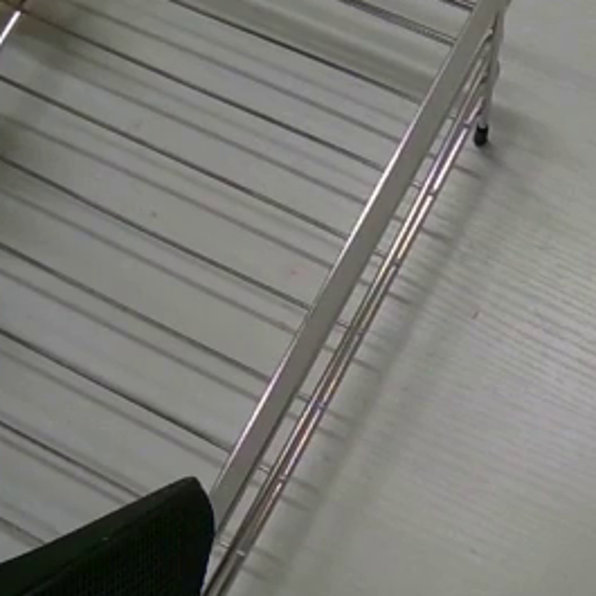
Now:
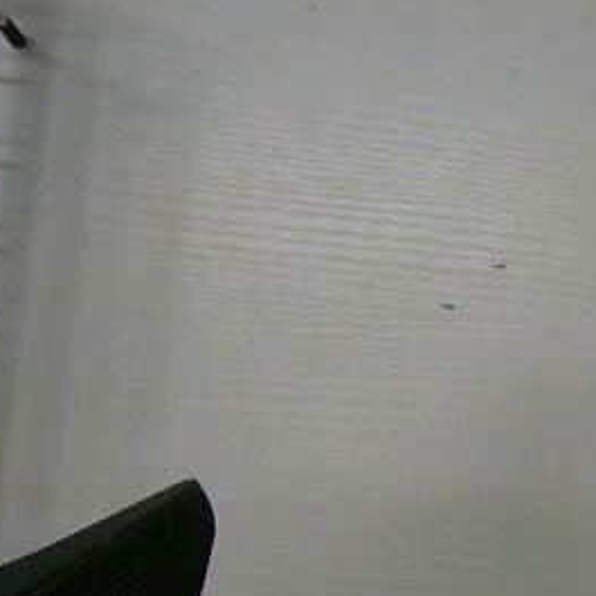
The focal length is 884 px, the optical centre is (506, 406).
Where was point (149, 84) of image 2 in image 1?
[573, 209]
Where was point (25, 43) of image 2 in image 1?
[485, 144]
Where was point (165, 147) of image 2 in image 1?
[567, 265]
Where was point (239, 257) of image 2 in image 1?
out of view
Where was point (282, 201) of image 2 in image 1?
out of view
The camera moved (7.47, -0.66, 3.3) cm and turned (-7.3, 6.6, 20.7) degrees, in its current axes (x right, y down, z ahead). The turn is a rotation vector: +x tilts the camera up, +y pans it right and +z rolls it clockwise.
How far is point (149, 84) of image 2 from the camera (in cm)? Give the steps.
Same point in image 1: (573, 209)
Lens distortion: small
Corrected for the turn = (573, 209) rotated by (7.3, -6.6, -20.7) degrees = (376, 95)
Shift in x = 376 − 149 = 227 px
Pixels from centre = 376 − 506 = -130 px
Depth = (focal length × move right − pixels from centre × move ahead) ÷ shift = (884 × 7.47 − (-130) × 3.3) ÷ 227 = (6603.48 − (-429)) ÷ 227 = 7032.48 ÷ 227 = 31.0 cm
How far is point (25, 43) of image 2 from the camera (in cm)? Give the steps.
Same point in image 1: (485, 144)
Lens distortion: too large to triangulate
Depth ≈ 30.5 cm
